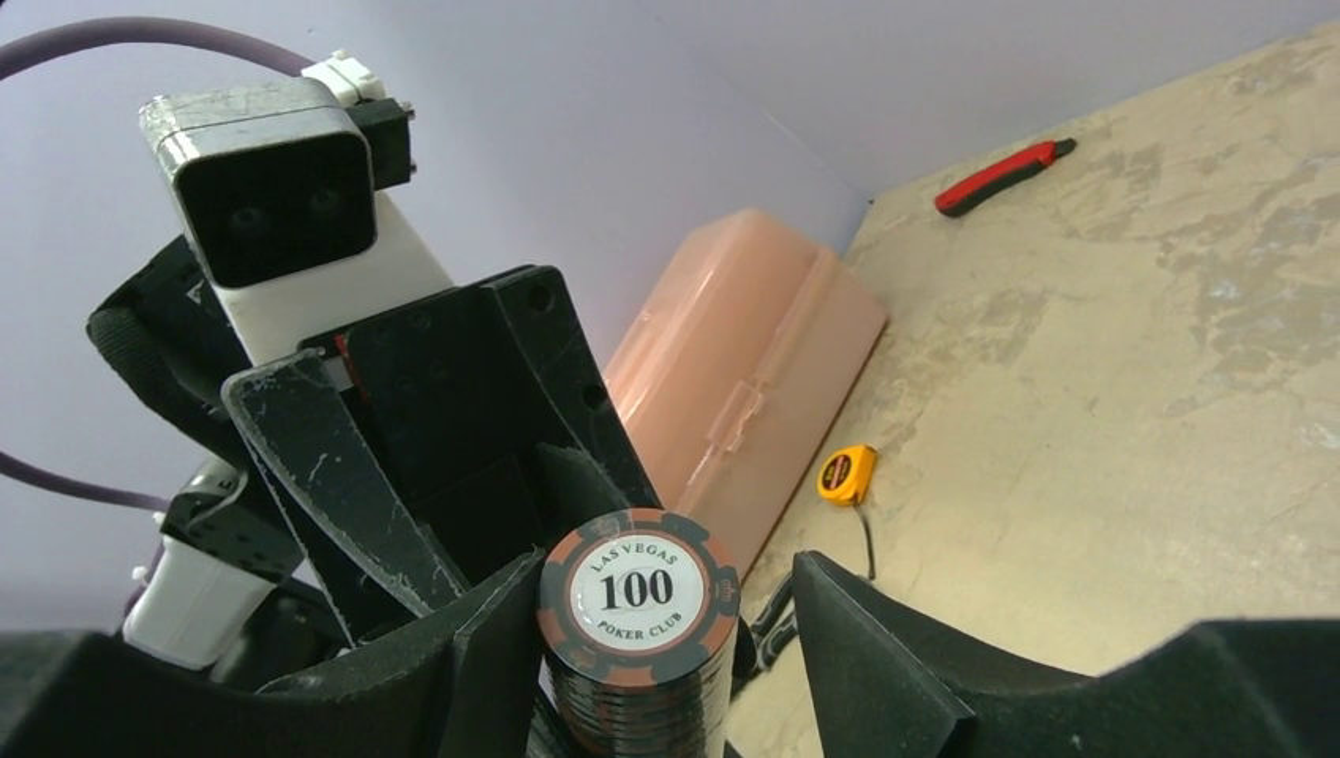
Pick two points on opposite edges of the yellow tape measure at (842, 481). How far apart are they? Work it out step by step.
True span ≈ 6.1 cm
Edge pixels: (835, 503), (855, 445)
Apparent span = √((855 − 835)² + (503 − 445)²) = 61 px
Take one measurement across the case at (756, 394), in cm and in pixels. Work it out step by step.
True span ≈ 25.3 cm
Edge pixels: (635, 322), (824, 434)
Apparent span = √((824 − 635)² + (434 − 322)²) = 220 px
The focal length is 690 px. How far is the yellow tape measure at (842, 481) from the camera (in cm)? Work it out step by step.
Distance = focal length × true span ÷ apparent span = 690 × 6.1 ÷ 61 = 69.0 cm
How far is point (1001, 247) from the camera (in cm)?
68.4
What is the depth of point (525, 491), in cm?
20.2
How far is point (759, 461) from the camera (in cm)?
72.3
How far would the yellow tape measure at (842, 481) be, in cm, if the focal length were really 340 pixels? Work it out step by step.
Distance = focal length × true span ÷ apparent span = 340 × 6.1 ÷ 61 = 34.0 cm
